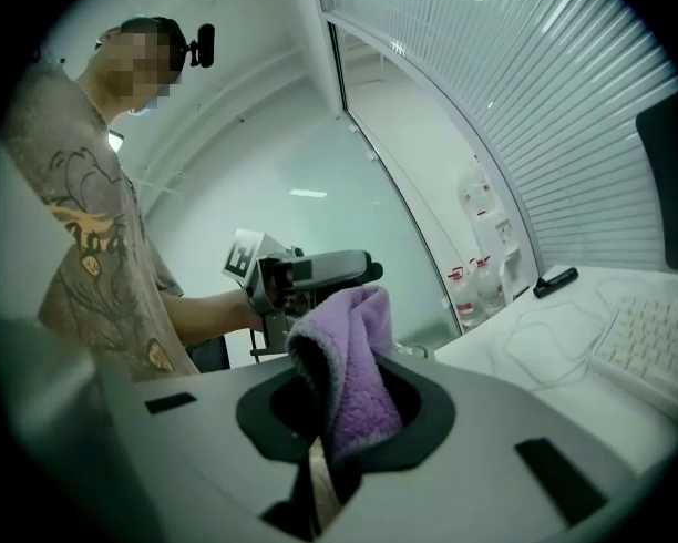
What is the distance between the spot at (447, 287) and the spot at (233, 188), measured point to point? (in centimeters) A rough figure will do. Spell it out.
two hundred fifty-five centimetres
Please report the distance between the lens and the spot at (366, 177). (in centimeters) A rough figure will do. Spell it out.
one hundred thirty-four centimetres
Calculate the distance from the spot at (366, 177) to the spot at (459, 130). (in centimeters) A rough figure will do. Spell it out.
one hundred six centimetres
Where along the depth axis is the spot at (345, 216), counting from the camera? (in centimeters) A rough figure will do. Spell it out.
one hundred forty-eight centimetres
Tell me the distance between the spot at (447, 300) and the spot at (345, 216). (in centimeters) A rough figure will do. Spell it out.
one hundred eighteen centimetres
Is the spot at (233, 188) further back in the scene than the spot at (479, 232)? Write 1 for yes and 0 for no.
1
